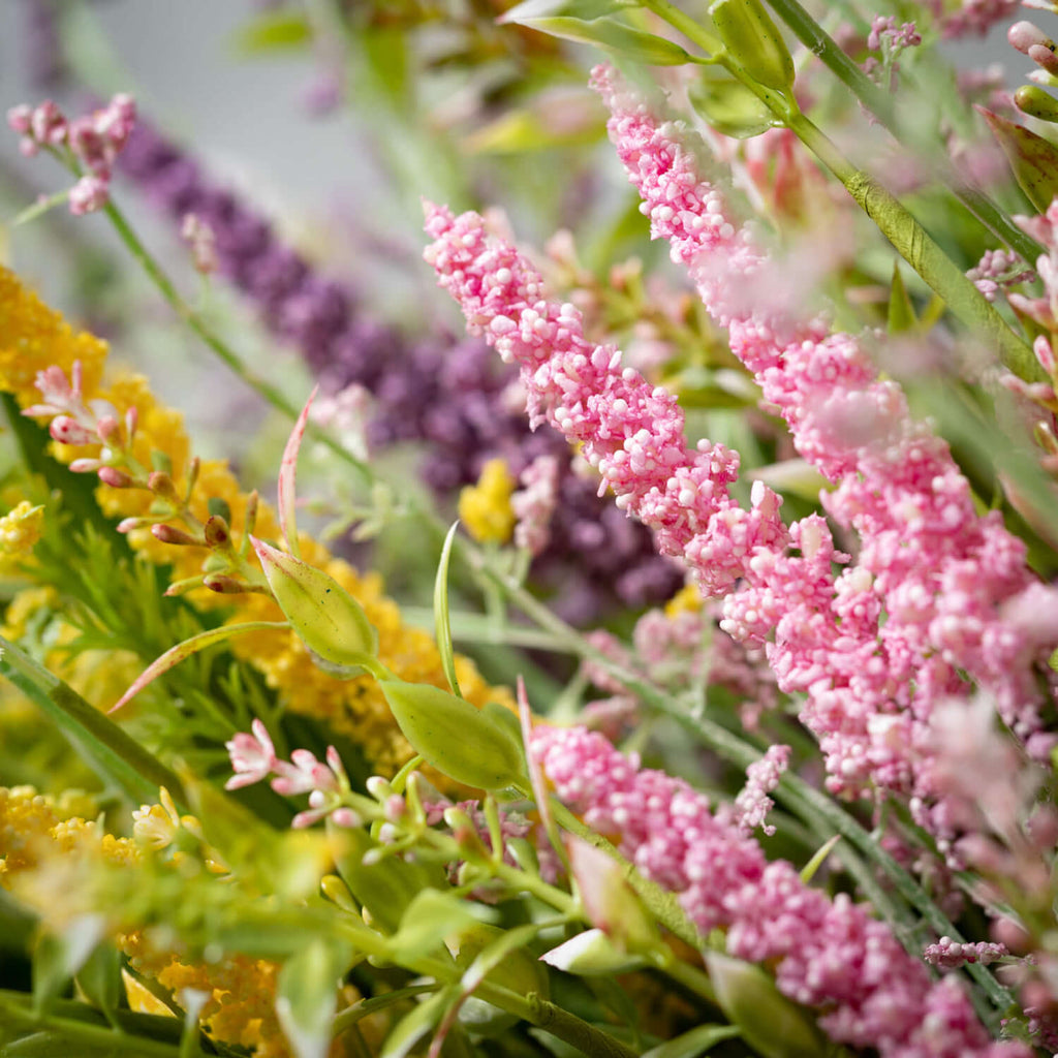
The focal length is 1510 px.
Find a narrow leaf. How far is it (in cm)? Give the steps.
Location: (187, 651)
Edges: (109, 710), (284, 621)
Size in the image = √((284 − 109)² + (710 − 621)²) = 196 px
Actual size ≈ 2.1 cm
Distance = focal length × actual size ÷ size in the image = 1510 × 2.1 ÷ 196 = 16.2 cm
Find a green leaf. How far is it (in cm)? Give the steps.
Location: (613, 39)
Edges: (520, 20), (693, 58)
Size in the image = √((693 − 520)² + (58 − 20)²) = 177 px
Actual size ≈ 2.0 cm
Distance = focal length × actual size ÷ size in the image = 1510 × 2.0 ÷ 177 = 17.1 cm
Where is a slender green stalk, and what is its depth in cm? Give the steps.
Location: (221, 344)
Edges: (104, 209), (365, 481)
Size in the image = √((365 − 104)² + (481 − 209)²) = 377 px
Actual size ≈ 5.6 cm
Distance = focal length × actual size ÷ size in the image = 1510 × 5.6 ÷ 377 = 22.4 cm
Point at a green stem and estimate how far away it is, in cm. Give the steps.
Location: (788, 796)
Edges: (488, 571), (1013, 999)
Size in the image = √((1013 − 488)² + (999 − 571)²) = 677 px
Actual size ≈ 8.5 cm
Distance = focal length × actual size ÷ size in the image = 1510 × 8.5 ÷ 677 = 19.0 cm
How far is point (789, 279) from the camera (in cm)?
15.1
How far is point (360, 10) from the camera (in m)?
0.330
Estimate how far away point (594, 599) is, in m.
0.274
